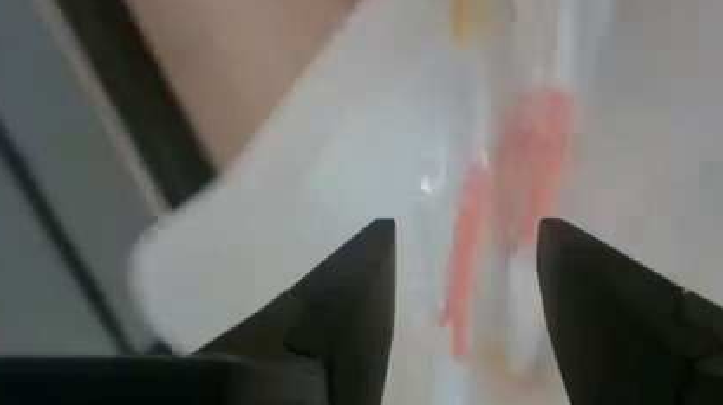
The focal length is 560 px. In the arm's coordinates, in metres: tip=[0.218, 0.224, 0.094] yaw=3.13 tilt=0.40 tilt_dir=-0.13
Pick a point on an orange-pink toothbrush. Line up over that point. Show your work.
Orange-pink toothbrush: at (534, 149)
Going straight down, the gripper lands at: (561, 126)
Gap right in the picture ≈ -0.008 m
Gap up in the picture ≈ -0.008 m
Picture right, in the arm's axes = (cos(yaw), sin(yaw)) = (cos(3.13), sin(3.13)) = (-1.000, 0.012)
Picture up, in the arm's axes = (-sin(yaw), cos(yaw)) = (-0.012, -1.000)
Move = gap right * picture right + gap up * picture up = -0.008 * (-1.000, 0.012) + (-0.008) * (-0.012, -1.000) = (0.008, 0.008) m
Goal = tip + move = (0.218, 0.224) + (0.008, 0.008) = (0.226, 0.232) m
Length of the move = sqrt(0.008^2 + 0.008^2) = 0.011 m
Lined up already (within 0.02 m)? 0.011 < 0.02, so yes
